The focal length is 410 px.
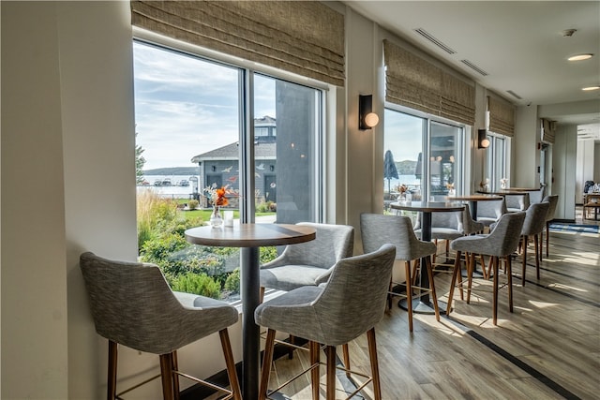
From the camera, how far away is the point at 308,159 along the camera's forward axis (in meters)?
3.61

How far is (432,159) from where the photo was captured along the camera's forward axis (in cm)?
587

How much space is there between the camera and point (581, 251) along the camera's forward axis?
6910 millimetres

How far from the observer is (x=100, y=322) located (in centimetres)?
185

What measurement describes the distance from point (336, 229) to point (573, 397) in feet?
5.69

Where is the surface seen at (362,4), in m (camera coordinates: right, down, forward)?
(0.54, -1.71, 3.56)

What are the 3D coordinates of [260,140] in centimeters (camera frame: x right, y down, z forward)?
(-30, -45, 306)

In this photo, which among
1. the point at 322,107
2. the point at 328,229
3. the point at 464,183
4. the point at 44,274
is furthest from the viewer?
the point at 464,183

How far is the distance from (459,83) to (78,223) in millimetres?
5450

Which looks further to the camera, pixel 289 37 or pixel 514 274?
pixel 514 274

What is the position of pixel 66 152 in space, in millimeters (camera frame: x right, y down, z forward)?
(-1057, -216, 1842)

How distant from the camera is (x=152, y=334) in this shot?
5.57ft

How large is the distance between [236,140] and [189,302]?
128cm

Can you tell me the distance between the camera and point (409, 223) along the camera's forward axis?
3387 millimetres

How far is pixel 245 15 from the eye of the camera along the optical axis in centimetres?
261

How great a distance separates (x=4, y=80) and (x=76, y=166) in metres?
0.55

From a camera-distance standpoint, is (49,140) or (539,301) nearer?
(49,140)

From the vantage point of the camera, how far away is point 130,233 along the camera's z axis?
2.14 m

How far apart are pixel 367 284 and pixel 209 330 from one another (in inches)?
29.4

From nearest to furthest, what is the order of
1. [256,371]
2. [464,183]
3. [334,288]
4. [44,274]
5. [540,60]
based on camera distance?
[44,274], [334,288], [256,371], [540,60], [464,183]

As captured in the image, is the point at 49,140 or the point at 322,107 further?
the point at 322,107

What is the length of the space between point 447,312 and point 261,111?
251 centimetres

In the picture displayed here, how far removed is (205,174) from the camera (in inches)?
107
